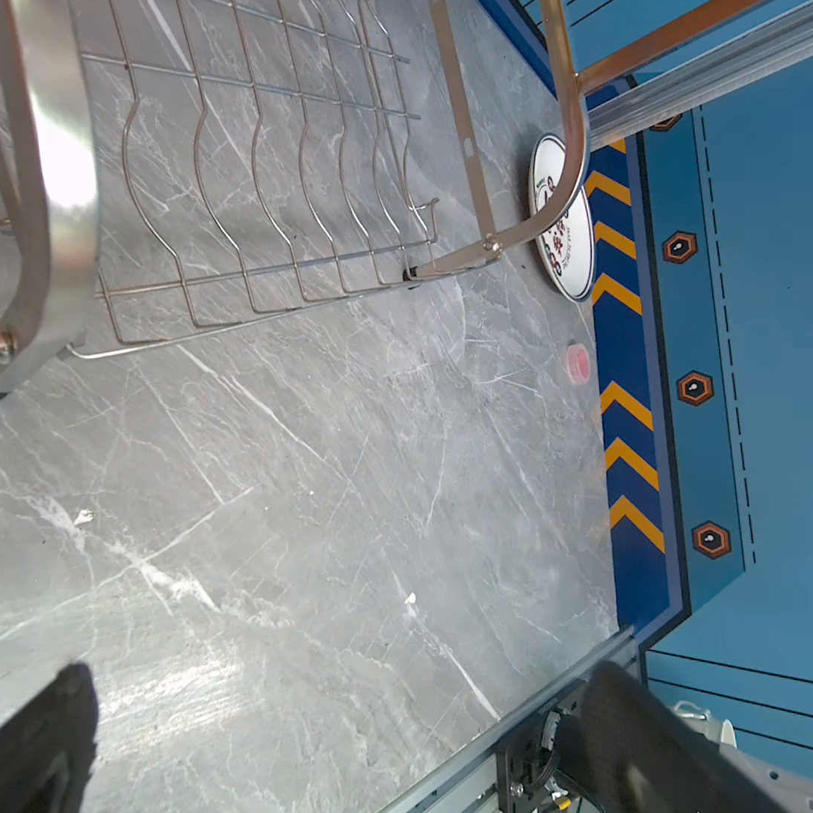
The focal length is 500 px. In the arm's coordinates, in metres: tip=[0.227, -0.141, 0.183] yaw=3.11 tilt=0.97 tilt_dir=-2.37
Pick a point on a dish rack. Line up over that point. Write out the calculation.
Dish rack: at (205, 98)
Spot straight below the gripper: (48, 587)
Error right in the image ≈ 0.060 m
Error up in the image ≈ 0.249 m
Image right, in the arm's axes = (cos(yaw), sin(yaw)) = (cos(3.11), sin(3.11)) = (-1.000, 0.032)
Image up, in the arm's axes = (-sin(yaw), cos(yaw)) = (-0.032, -1.000)
Move = error right × image right + error up × image up = 0.060 × (-1.000, 0.032) + 0.249 × (-0.032, -1.000) = (-0.068, -0.247) m
Goal = tip + move = (0.227, -0.141) + (-0.068, -0.247) = (0.159, -0.388) m
Length of the move = √((-0.068)² + (-0.247)²) = 0.256 m
Lined up before the move (within 0.02 m)? 0.256 ≥ 0.02, so no
